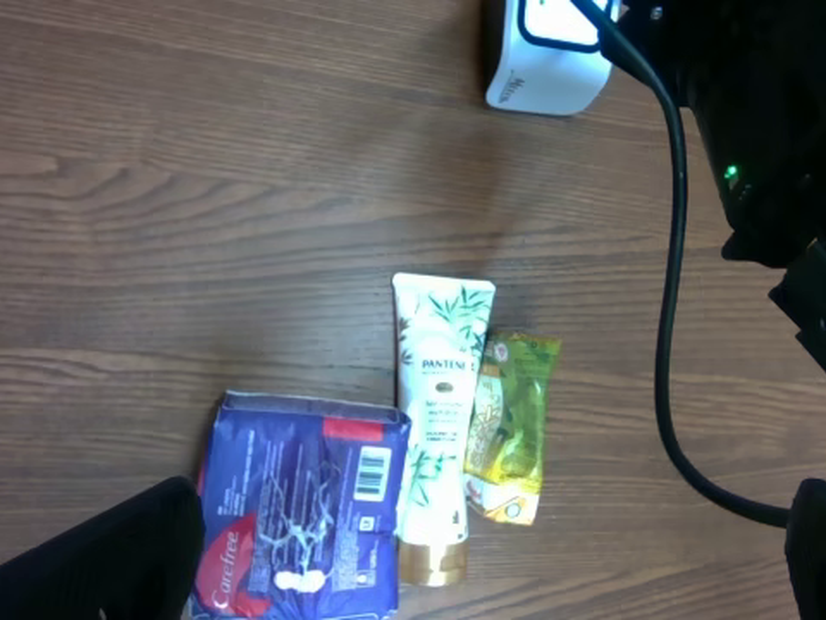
Input: In which lateral direction, left or right, does the purple pack sit relative to the gripper?
Output: Left.
Input: For alignment with the black barcode, what lateral step should the arm take?
Output: Left 7.0 centimeters.
Input: Is the white tube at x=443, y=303 positioned less than 50 centimeters from the arm's fingertips?
Output: Yes.
Input: How far ahead along the tool axis is the purple pack from the TCP?
Output: 18.8 centimeters.
